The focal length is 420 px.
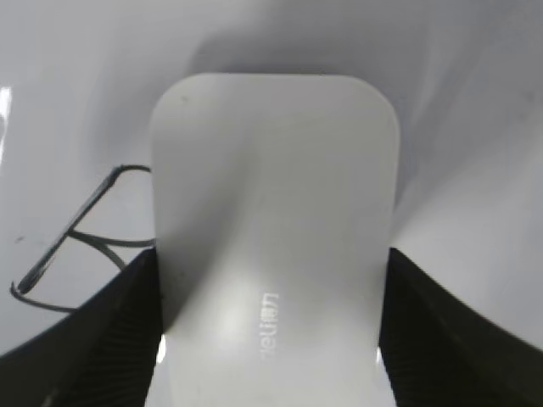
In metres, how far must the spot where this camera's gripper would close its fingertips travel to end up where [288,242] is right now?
0.014

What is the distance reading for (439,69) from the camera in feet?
0.419

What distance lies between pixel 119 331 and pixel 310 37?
0.095 m

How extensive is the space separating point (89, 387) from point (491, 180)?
13.0cm

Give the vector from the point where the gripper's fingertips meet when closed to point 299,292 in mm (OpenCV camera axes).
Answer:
(8, 4, -4)

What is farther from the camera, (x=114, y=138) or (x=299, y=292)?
(x=114, y=138)

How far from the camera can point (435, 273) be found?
154 millimetres

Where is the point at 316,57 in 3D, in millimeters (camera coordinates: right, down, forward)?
(13, -40, 128)

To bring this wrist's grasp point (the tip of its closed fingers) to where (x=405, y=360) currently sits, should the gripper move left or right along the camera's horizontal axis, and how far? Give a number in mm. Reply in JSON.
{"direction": "right", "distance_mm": 31}

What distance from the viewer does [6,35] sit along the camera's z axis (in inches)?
5.12

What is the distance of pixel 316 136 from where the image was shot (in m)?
0.105

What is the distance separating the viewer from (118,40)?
0.424ft

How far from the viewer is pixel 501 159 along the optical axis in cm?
13.7

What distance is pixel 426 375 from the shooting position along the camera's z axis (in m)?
0.085

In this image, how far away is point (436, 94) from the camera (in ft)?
0.428

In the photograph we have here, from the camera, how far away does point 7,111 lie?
0.455 feet

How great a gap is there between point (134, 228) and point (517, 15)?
14.1 cm

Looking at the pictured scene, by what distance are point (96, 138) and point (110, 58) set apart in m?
0.027

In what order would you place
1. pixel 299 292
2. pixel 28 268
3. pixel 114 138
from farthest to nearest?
1. pixel 28 268
2. pixel 114 138
3. pixel 299 292

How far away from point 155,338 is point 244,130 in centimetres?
5.7

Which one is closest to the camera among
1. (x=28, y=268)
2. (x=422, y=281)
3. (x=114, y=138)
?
(x=422, y=281)

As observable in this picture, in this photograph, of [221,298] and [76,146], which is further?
[76,146]

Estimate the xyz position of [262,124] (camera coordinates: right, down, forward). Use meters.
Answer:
(-0.003, -0.016, 0.104)

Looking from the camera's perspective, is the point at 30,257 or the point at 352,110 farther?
the point at 30,257

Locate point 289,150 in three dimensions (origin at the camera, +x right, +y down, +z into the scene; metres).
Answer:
(0.004, -0.010, 0.106)

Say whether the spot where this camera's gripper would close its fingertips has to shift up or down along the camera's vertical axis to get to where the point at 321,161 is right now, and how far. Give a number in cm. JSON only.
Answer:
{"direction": "up", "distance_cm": 3.2}

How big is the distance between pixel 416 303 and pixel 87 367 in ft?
0.213
